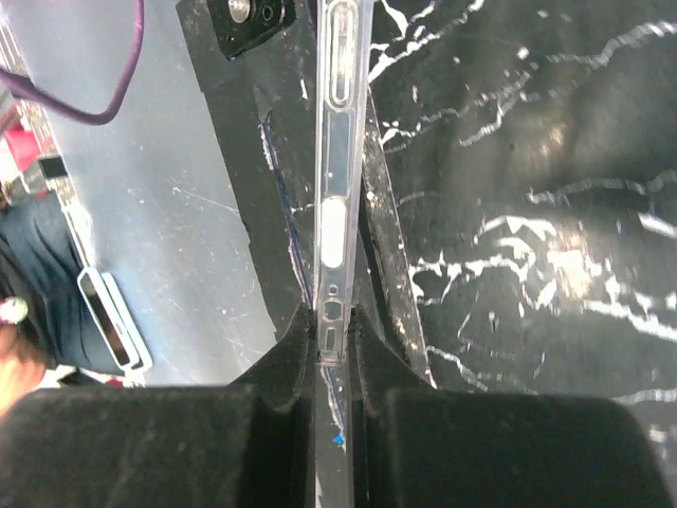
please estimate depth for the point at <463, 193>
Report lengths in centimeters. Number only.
21.2

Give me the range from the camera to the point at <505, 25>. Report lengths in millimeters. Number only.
176

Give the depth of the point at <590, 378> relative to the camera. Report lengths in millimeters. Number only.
201

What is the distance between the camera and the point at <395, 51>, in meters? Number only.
0.211

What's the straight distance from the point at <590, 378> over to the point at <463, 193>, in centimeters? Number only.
11.0

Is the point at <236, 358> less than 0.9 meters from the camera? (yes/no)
yes

